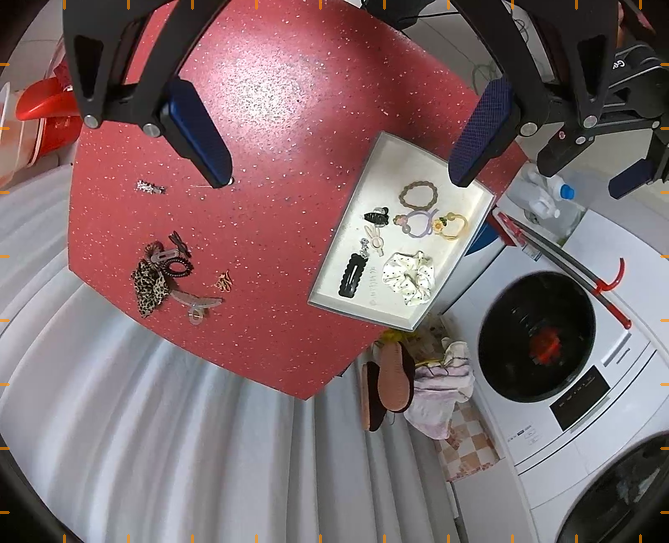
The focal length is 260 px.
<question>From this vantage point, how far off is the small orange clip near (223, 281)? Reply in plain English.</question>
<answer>The small orange clip near (223, 281) appears at a camera distance of 0.429 metres.</answer>
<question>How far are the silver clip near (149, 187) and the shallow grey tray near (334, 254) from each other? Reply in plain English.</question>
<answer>distance from the silver clip near (149, 187) to the shallow grey tray near (334, 254) is roughly 0.338 metres</answer>
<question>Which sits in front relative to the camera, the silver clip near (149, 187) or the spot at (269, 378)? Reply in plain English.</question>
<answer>Of the two, the silver clip near (149, 187) and the spot at (269, 378), the one nearest the camera is the silver clip near (149, 187).</answer>
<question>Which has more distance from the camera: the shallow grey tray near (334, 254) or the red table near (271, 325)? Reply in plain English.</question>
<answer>Of the red table near (271, 325) and the shallow grey tray near (334, 254), the more remote from the camera is the red table.</answer>
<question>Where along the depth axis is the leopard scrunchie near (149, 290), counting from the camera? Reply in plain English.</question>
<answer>By my estimate, the leopard scrunchie near (149, 290) is 0.395 metres from the camera.</answer>
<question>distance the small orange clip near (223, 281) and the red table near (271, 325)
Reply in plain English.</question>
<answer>The segment joining the small orange clip near (223, 281) and the red table near (271, 325) has a length of 0.131 metres.</answer>
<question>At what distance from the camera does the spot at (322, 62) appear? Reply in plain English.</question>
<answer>The spot at (322, 62) has a depth from the camera of 0.282 metres.</answer>
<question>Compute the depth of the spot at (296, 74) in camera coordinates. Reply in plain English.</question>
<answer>The range from the camera to the spot at (296, 74) is 0.288 metres.</answer>
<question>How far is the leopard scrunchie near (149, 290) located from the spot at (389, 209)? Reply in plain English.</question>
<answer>The straight-line distance between the leopard scrunchie near (149, 290) and the spot at (389, 209) is 0.460 metres.</answer>
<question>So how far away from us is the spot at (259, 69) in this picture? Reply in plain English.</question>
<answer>Relative to the camera, the spot at (259, 69) sits at a depth of 0.279 metres.</answer>
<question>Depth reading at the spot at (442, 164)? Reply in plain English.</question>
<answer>The photo places the spot at (442, 164) at a depth of 0.357 metres.</answer>
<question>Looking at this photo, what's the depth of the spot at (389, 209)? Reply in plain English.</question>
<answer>The camera's distance to the spot at (389, 209) comes out to 0.386 metres.</answer>
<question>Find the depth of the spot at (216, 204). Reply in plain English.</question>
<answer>The spot at (216, 204) lies at roughly 0.368 metres from the camera.</answer>
